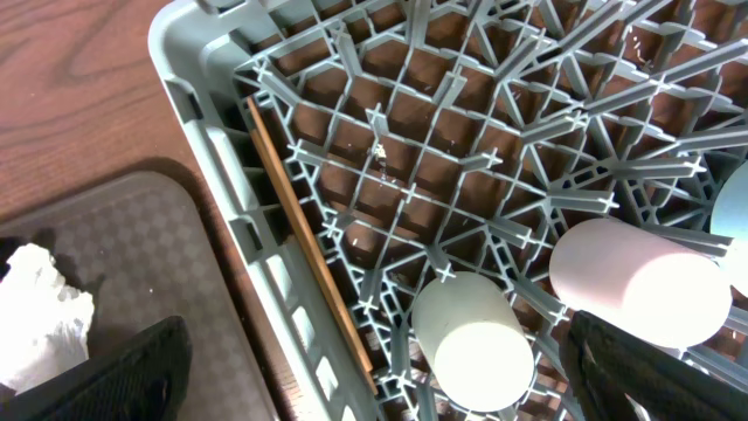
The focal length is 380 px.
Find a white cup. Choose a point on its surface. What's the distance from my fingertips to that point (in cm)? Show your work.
Where the fingertips would meet: at (369, 348), depth ~ 9.5 cm
White cup: at (476, 350), depth ~ 22.0 cm
Ahead = object depth - fingertip depth = 22.0 - 9.5 = 12.5 cm
Right of the fingertips ~ 6.2 cm
Down from the fingertips ~ 4.7 cm
Straight-line distance = sqrt(ahead**2 + right**2 + down**2) = sqrt(12.5**2 + 6.2**2 + 4.7**2) = 14.7 cm
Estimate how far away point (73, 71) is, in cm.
34.0
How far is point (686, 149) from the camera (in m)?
0.283
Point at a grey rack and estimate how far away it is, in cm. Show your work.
Location: (639, 167)
Edges: (221, 209), (710, 209)
Size in the image = 710 - 221 = 489 px
Physical size ~ 35.2 cm
Depth = focal length * physical size / size in the image = 380 * 35.2 / 489 = 27.4 cm
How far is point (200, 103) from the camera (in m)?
0.254
